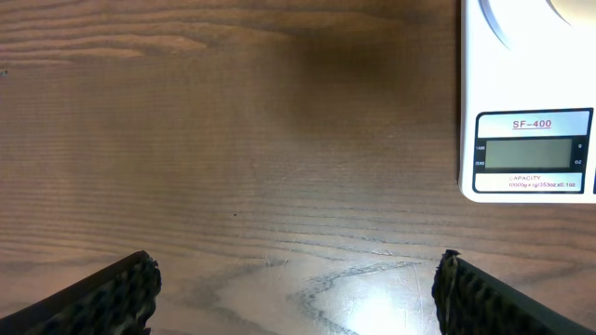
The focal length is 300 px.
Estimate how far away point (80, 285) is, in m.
0.070
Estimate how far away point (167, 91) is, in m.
0.262
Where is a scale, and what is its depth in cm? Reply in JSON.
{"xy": [528, 37], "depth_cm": 18.4}
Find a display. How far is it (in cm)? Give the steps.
Pixel: (514, 154)
Edges: (528, 140), (528, 168)
Size in pixels = 168 − 140 = 28 px
Actual size ≈ 1.8 cm
Depth = focal length × actual size ÷ size in pixels = 300 × 1.8 ÷ 28 = 19.3 cm
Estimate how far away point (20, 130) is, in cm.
29.2
